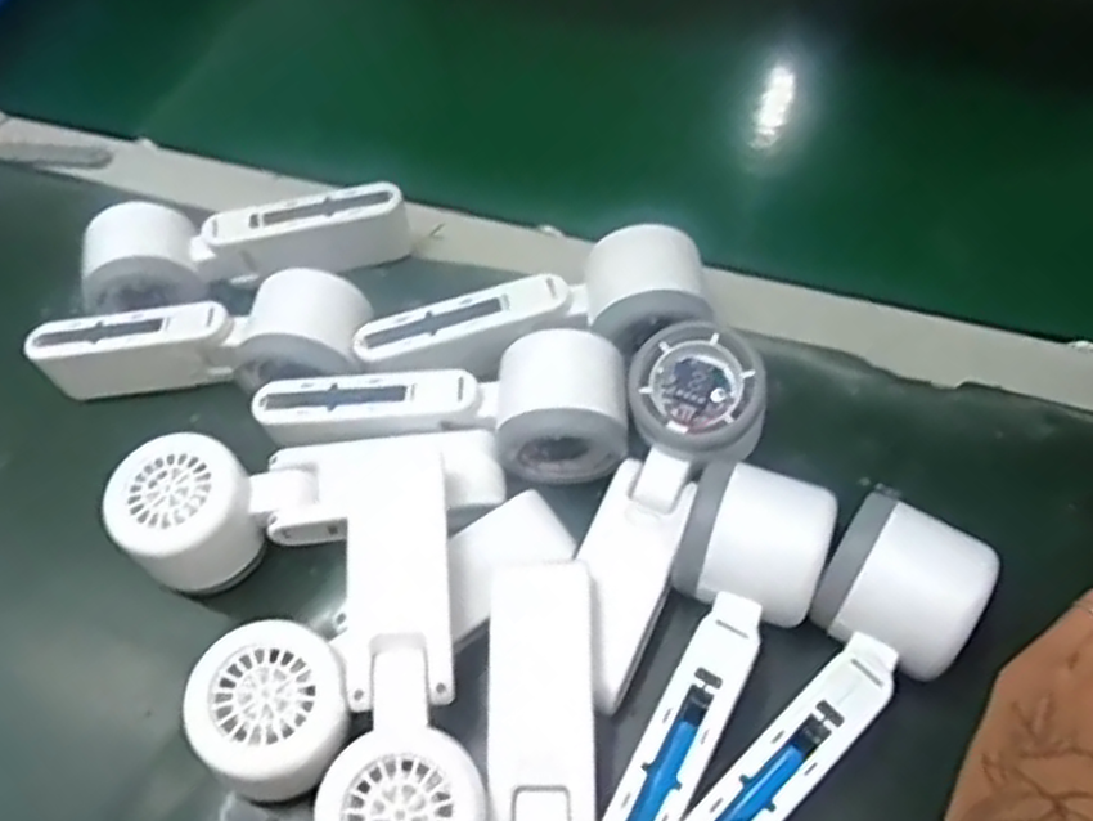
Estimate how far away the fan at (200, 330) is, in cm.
46.5
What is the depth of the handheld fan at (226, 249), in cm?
49.3
